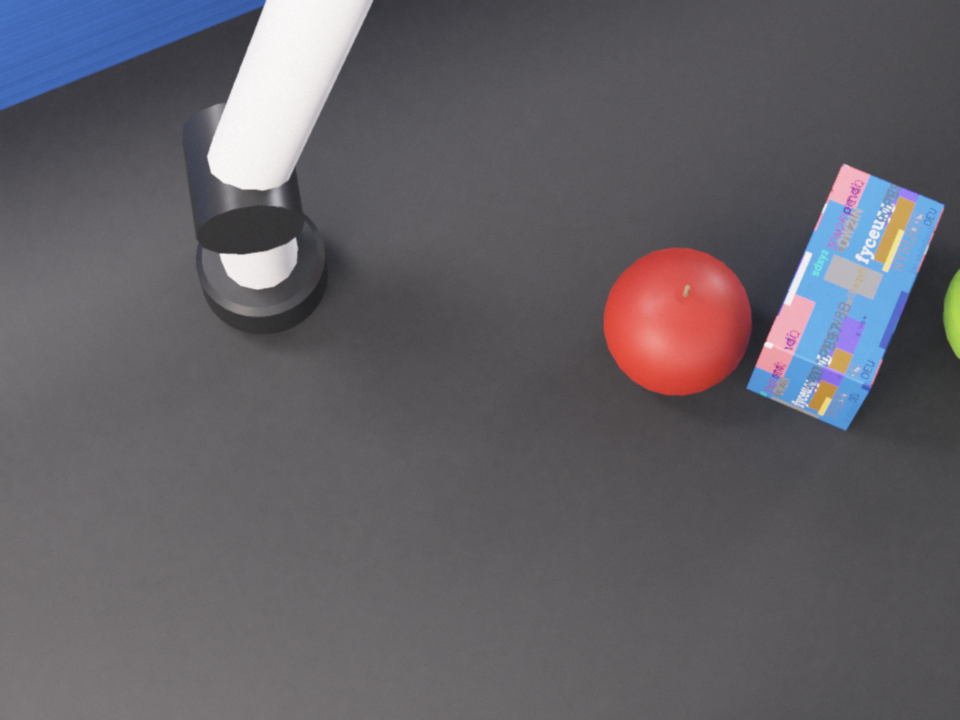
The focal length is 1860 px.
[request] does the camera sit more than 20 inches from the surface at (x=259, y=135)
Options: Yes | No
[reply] Yes
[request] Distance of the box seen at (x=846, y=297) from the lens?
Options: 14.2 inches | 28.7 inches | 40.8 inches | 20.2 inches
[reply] 40.8 inches
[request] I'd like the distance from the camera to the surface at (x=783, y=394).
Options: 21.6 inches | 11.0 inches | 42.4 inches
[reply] 42.4 inches
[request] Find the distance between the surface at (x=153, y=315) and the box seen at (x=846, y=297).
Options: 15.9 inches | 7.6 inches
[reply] 15.9 inches
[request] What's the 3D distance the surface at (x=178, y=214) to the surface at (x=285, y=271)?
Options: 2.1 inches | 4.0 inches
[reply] 4.0 inches
